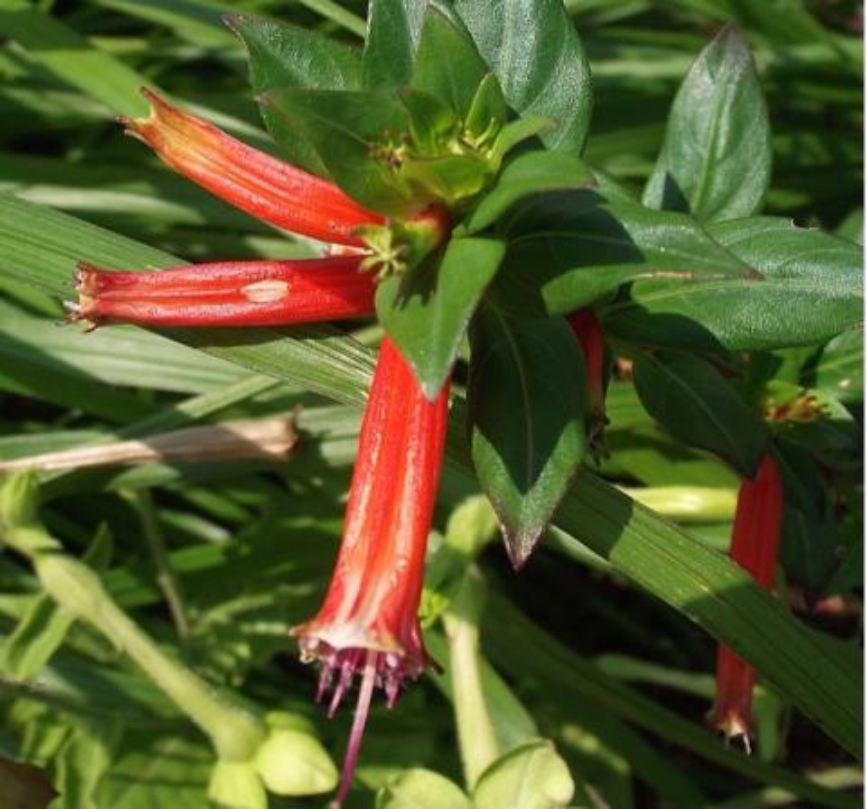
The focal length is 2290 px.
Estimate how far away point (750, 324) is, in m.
0.203
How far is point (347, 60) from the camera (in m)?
0.199
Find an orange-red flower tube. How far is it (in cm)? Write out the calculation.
Location: (226, 293)
Endpoints: (67, 304), (374, 289)
Size in the image = sqrt((374 - 67)**2 + (304 - 289)**2) = 307 px
Real size ~ 2.6 cm
Distance from the camera = focal length * real size / size in the image = 2290 * 2.6 / 307 = 19.4 cm
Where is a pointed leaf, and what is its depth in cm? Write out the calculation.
Location: (524, 419)
Endpoints: (522, 320), (526, 558)
Size in the image = sqrt((526 - 522)**2 + (558 - 320)**2) = 238 px
Real size ~ 2.0 cm
Distance from the camera = focal length * real size / size in the image = 2290 * 2.0 / 238 = 19.2 cm
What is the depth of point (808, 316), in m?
0.202
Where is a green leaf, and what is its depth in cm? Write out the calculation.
Location: (600, 251)
Endpoints: (506, 259), (743, 262)
Size in the image = sqrt((743 - 506)**2 + (262 - 259)**2) = 237 px
Real size ~ 1.9 cm
Distance from the camera = focal length * real size / size in the image = 2290 * 1.9 / 237 = 18.4 cm
